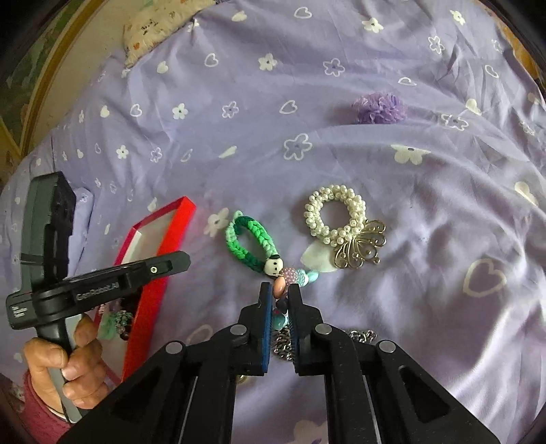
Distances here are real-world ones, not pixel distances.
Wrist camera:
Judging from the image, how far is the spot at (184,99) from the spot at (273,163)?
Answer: 36.0cm
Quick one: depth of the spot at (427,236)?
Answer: 13.9cm
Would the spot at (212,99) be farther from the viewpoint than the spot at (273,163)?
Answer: Yep
